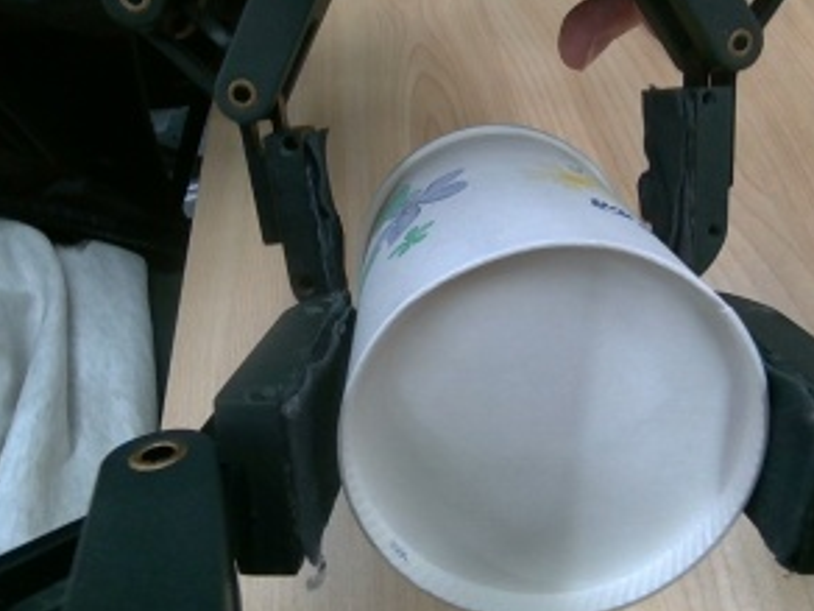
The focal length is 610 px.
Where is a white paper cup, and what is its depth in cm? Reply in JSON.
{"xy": [556, 405], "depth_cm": 7.3}
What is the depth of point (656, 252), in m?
0.067
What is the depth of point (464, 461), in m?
0.075
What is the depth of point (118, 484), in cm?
6.2
